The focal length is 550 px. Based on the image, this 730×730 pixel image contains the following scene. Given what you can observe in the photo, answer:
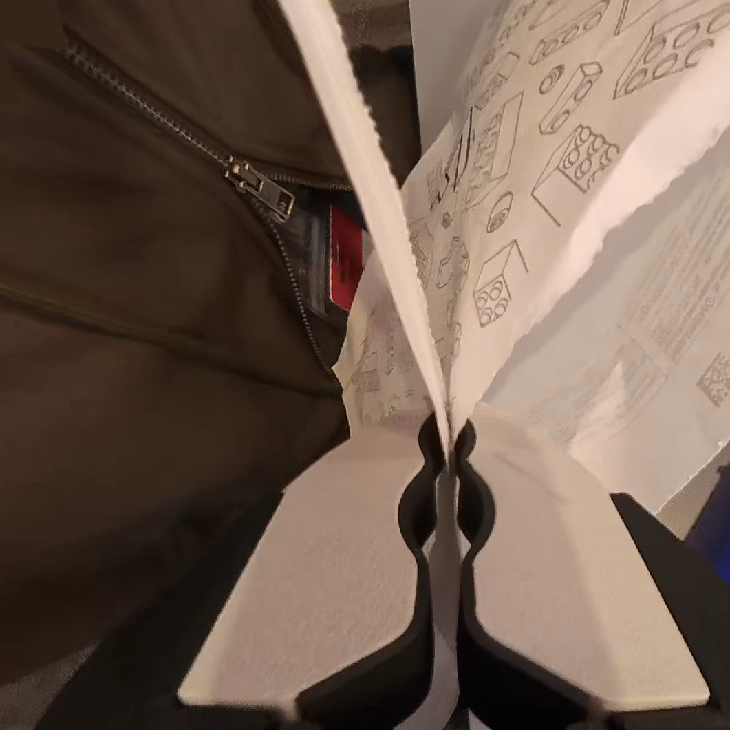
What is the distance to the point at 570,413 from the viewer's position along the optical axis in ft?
0.48

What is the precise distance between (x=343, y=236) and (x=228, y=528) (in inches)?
8.42

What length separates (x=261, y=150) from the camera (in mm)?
214

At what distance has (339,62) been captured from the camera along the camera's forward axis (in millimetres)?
76

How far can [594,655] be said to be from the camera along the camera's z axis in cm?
6.1

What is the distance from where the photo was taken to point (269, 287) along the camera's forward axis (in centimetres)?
24.4

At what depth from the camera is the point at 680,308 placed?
13.4cm

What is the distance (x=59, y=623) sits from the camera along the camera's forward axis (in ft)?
0.60

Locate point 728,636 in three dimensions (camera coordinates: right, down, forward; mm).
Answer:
(46, 35, 61)

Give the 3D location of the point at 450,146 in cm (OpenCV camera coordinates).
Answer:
(3.3, -7.8, 21.1)

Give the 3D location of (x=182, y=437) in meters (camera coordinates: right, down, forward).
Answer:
(-0.064, 0.028, 0.211)

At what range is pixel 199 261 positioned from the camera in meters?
0.20

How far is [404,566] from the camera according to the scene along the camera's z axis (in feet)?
0.26
